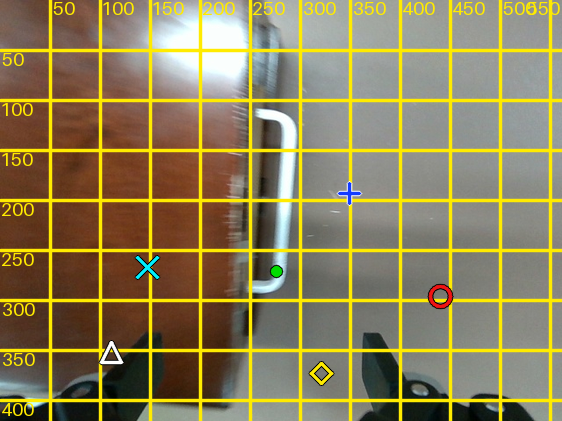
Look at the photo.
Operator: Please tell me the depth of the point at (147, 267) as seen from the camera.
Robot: 26.4 cm.
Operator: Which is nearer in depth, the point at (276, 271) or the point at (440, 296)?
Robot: The point at (276, 271).
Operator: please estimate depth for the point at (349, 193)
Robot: 45.1 cm.
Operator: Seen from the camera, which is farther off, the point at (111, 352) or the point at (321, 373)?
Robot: The point at (321, 373).
